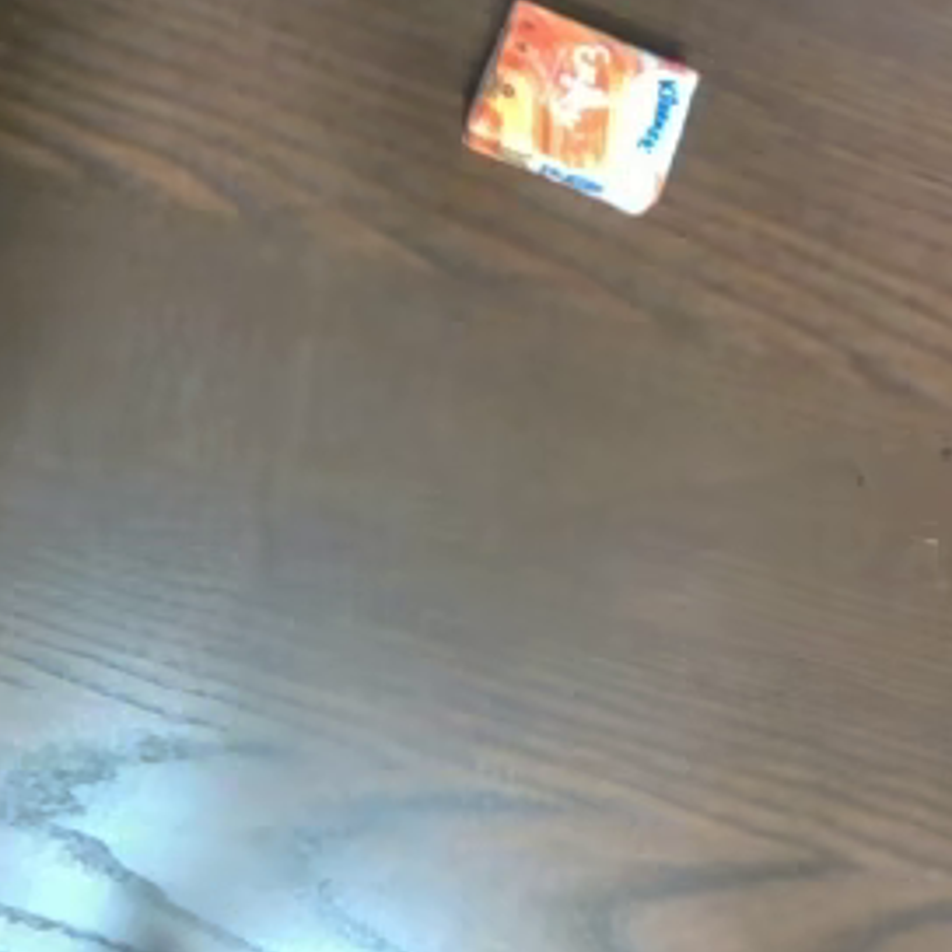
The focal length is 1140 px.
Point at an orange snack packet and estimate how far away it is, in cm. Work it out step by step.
Pixel: (582, 106)
Endpoints: (489, 70), (677, 146)
Apparent size = √((677 − 489)² + (146 − 70)²) = 203 px
Real size ≈ 7.5 cm
Distance = focal length × real size ÷ apparent size = 1140 × 7.5 ÷ 203 = 42.1 cm
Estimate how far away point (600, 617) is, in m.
0.432
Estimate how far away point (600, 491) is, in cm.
43.6
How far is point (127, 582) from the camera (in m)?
0.412
